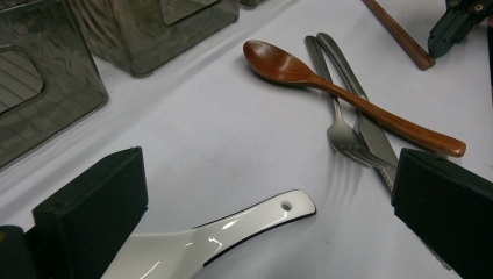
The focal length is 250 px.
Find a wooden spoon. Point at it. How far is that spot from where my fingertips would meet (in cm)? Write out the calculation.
Where the fingertips would meet: pixel (268, 156), depth ~ 11.4 cm
Wooden spoon: pixel (274, 64), depth ~ 21.6 cm
Forward = object depth - fingertip depth = 21.6 - 11.4 = 10.2 cm
Right of the fingertips ~ 1.5 cm
Down from the fingertips ~ -7.2 cm
Total distance = sqrt(forward**2 + right**2 + down**2) = sqrt(10.2**2 + 1.5**2 + (-7.2)**2) = 12.6 cm
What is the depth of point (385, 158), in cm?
16.8
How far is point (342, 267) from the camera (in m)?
0.127
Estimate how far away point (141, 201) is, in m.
0.080
